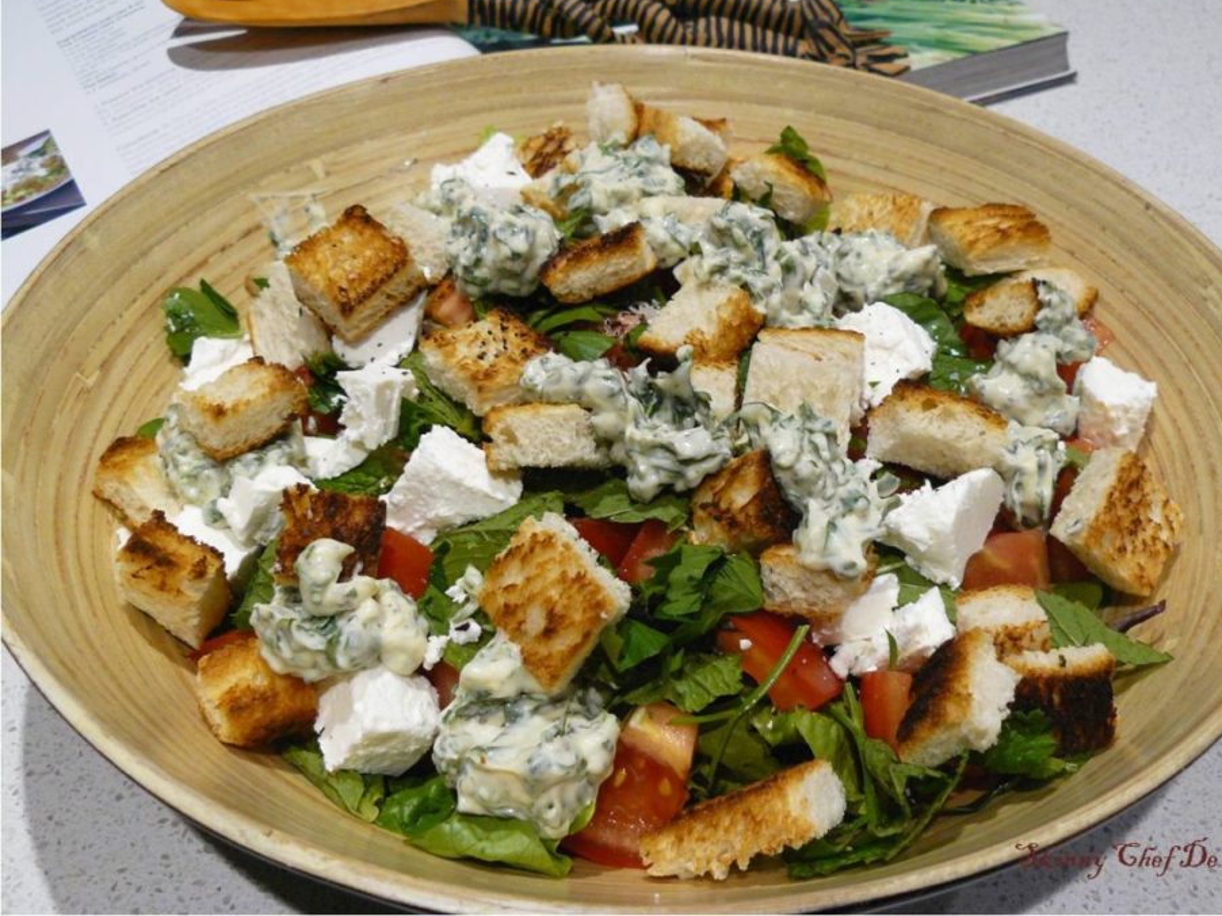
gripper opening for the golden browned crouton at 552,599: 32mm
the feta cheese cube at 447,487 breadth: 32mm
real length of the toasted crouton at 748,823: 44mm
straight-line distance the tomato wedge at 629,808 to the toasted crouton at 748,823: 32mm
